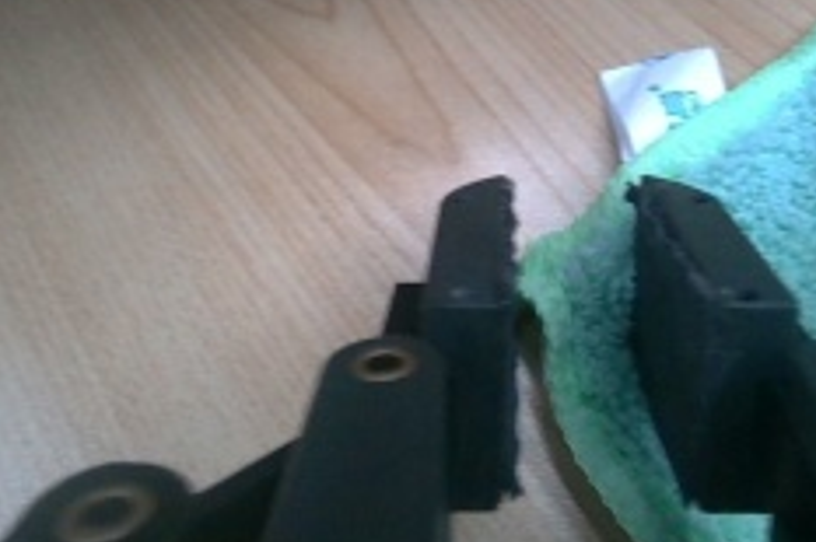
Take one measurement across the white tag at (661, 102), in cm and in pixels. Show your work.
Physical span ~ 1.9 cm
Opposite edges: (610, 116), (721, 86)
Apparent span = sqrt((721 - 610)**2 + (116 - 86)**2) = 115 px
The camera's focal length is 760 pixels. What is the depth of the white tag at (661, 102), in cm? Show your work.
Distance from the camera = focal length * physical span / apparent span = 760 * 1.9 / 115 = 12.6 cm
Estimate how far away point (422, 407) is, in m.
0.063
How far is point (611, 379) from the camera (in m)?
0.088
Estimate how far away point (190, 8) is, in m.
0.142
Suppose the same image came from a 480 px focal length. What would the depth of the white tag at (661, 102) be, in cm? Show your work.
Distance from the camera = focal length * physical span / apparent span = 480 * 1.9 / 115 = 7.9 cm
